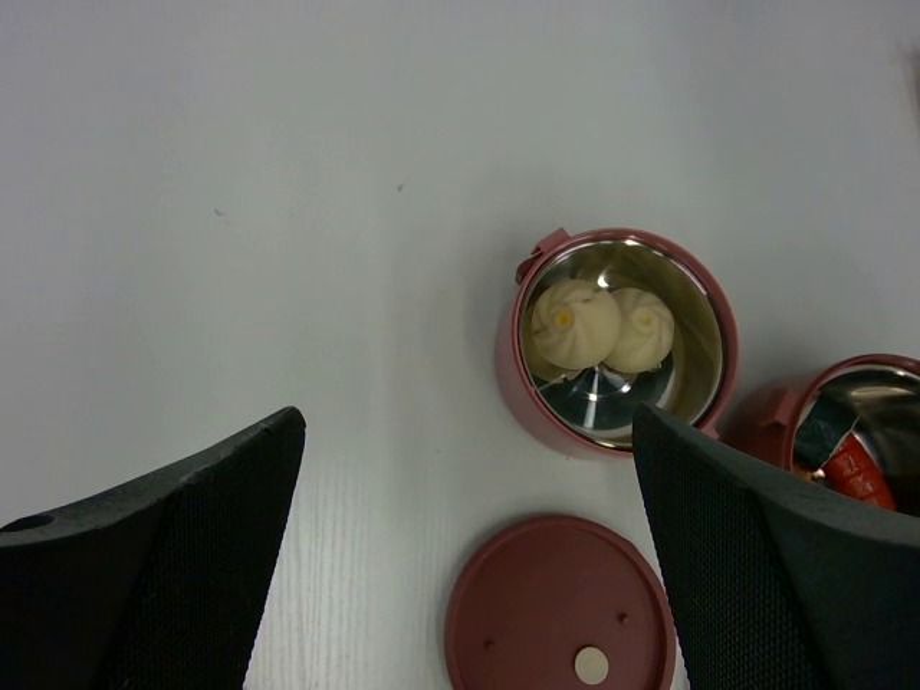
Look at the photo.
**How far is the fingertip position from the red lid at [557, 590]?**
Approximately 25.8 centimetres.

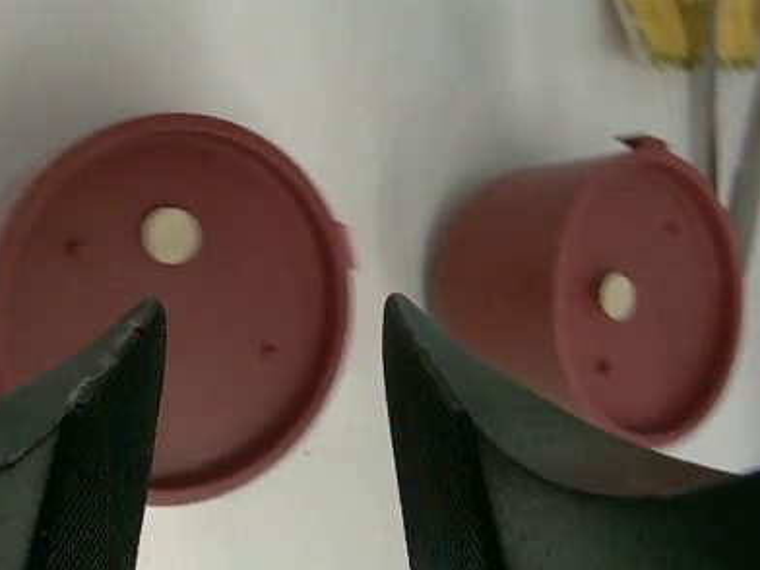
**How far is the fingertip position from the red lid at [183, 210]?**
Approximately 14.7 centimetres.

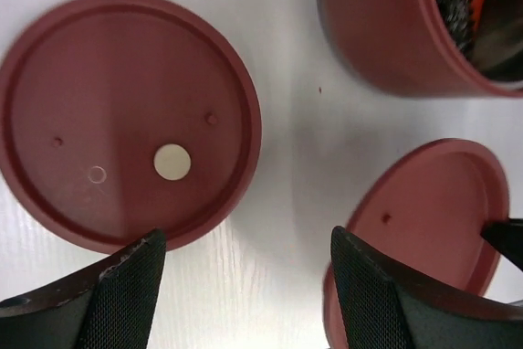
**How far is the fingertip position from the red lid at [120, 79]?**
Approximately 11.9 centimetres.

